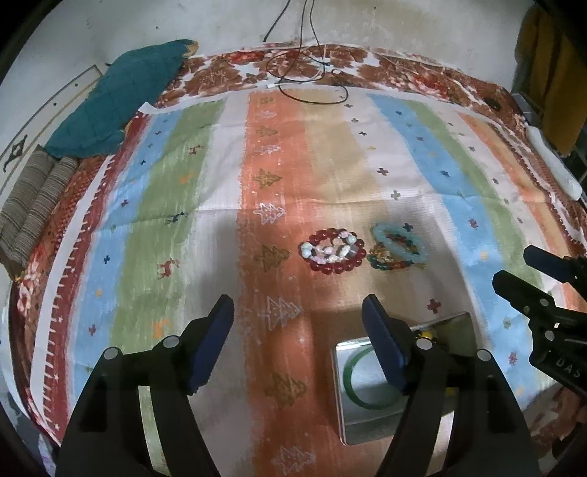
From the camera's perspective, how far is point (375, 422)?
0.540ft

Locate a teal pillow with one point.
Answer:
(125, 99)

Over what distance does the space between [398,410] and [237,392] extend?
6.63 inches

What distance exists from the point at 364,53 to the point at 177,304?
95.3cm

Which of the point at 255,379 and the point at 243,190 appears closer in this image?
the point at 255,379

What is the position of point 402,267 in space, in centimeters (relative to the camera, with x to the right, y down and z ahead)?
(13.1, 3.2, 25.9)

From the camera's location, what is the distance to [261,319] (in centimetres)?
22.0

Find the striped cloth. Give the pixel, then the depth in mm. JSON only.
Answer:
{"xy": [183, 206], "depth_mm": 302}

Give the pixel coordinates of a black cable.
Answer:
(302, 102)

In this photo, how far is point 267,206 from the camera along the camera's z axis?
30.0cm

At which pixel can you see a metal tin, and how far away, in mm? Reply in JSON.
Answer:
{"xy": [370, 422], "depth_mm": 166}

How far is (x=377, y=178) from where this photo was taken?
334 mm

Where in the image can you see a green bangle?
[361, 389]

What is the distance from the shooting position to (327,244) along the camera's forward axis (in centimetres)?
27.4

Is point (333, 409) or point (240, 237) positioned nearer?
point (333, 409)

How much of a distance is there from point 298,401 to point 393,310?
143mm

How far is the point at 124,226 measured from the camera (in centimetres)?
28.7

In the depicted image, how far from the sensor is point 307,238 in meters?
0.277

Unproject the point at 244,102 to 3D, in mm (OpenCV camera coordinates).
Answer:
(-127, -338, 459)

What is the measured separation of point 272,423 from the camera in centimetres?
16.4

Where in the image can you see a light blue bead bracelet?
[397,244]

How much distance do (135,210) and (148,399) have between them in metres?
0.287

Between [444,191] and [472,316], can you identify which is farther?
[444,191]
